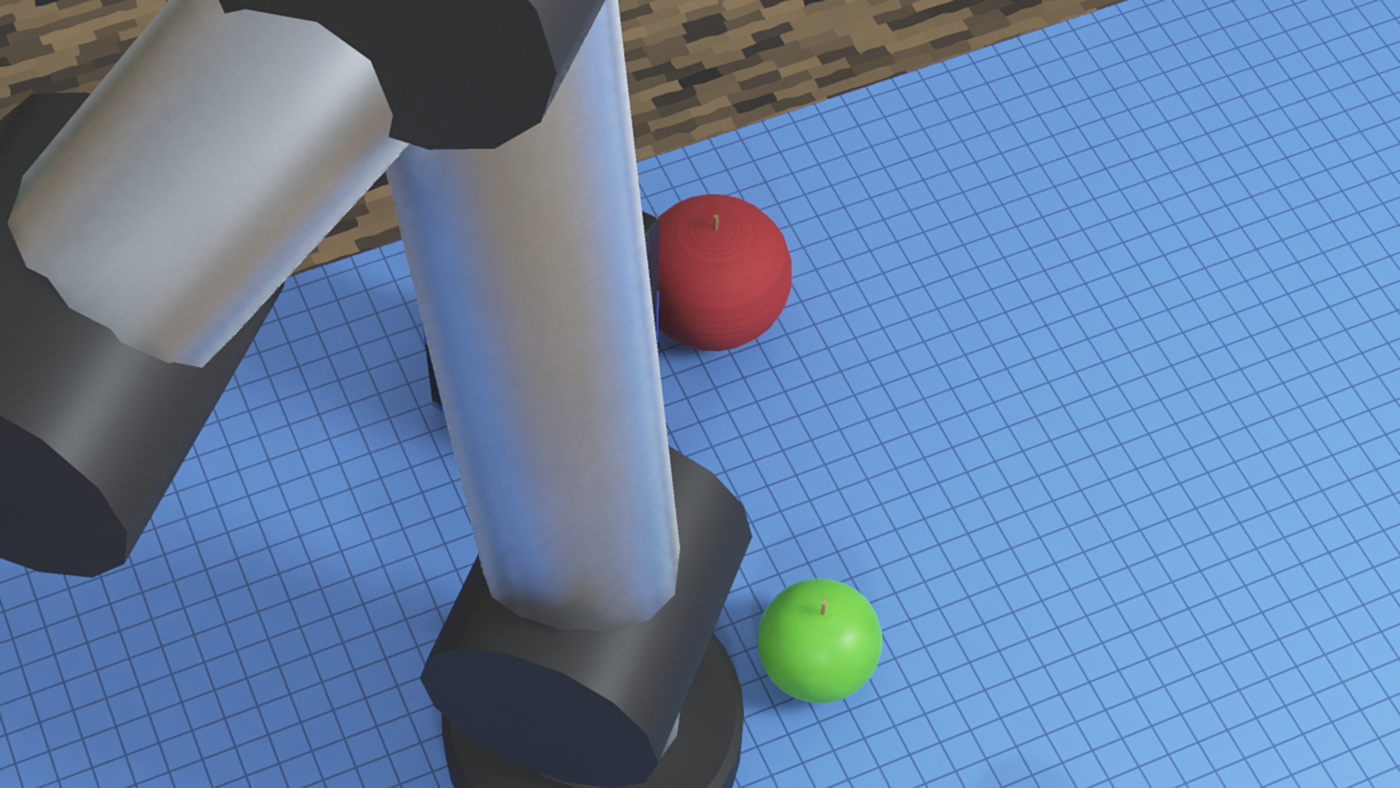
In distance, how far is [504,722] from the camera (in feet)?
3.457

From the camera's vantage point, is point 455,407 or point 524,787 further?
point 524,787

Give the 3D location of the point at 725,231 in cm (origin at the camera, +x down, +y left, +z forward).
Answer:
(-8.3, -1.3, 125.7)

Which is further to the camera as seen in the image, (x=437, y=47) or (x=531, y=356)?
(x=531, y=356)

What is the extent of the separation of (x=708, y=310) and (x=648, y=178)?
0.474 feet

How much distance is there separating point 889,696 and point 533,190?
494mm

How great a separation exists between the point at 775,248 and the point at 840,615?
0.689ft

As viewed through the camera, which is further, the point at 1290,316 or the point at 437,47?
the point at 1290,316

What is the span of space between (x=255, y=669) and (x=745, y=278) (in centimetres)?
31.2

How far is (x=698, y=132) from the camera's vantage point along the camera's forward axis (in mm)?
2585

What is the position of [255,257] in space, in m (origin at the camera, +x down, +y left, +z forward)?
(-0.042, 0.136, 0.751)

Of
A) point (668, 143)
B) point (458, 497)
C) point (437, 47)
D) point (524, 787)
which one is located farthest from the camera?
point (668, 143)

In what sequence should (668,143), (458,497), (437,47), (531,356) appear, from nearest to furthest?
(437,47) → (531,356) → (458,497) → (668,143)

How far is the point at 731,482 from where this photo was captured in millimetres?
1263

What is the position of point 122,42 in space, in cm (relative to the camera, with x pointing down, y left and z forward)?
(-37.7, 61.9, 263.6)

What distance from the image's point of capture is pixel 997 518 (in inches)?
49.41

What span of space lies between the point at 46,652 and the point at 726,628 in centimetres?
33.3

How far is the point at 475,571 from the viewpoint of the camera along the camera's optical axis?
41.16 inches

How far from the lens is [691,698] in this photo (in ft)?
3.794

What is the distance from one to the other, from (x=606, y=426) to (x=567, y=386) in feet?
0.122

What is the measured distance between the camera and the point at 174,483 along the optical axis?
1256mm

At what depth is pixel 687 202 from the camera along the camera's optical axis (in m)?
1.275

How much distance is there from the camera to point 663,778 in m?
1.134
